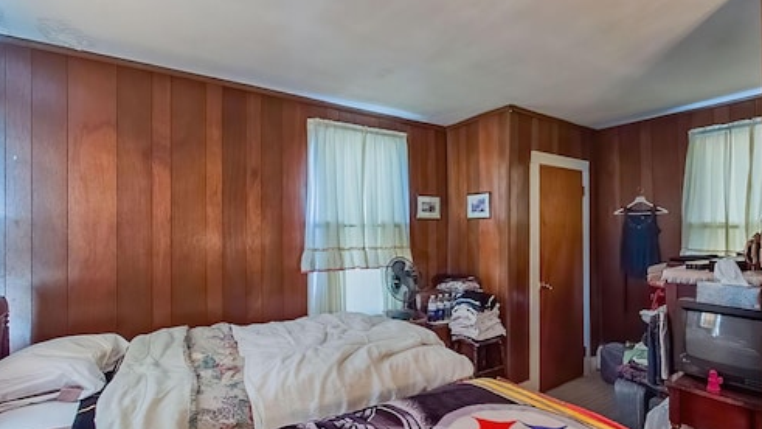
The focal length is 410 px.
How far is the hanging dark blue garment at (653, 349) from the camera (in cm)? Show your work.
Endpoints: (651, 316), (654, 385)
Real size ≈ 38.9 cm
Apparent size = sqrt((654 - 651)^2 + (385 - 316)^2) = 69 px
Distance from the camera = focal length * real size / apparent size = 410 * 38.9 / 69 = 231.1 cm
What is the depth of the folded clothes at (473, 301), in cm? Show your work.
Endpoints: (456, 297), (498, 304)
Real size ≈ 35.4 cm
Apparent size = sqrt((498 - 456)^2 + (304 - 297)^2) = 43 px
Distance from the camera = focal length * real size / apparent size = 410 * 35.4 / 43 = 337.5 cm
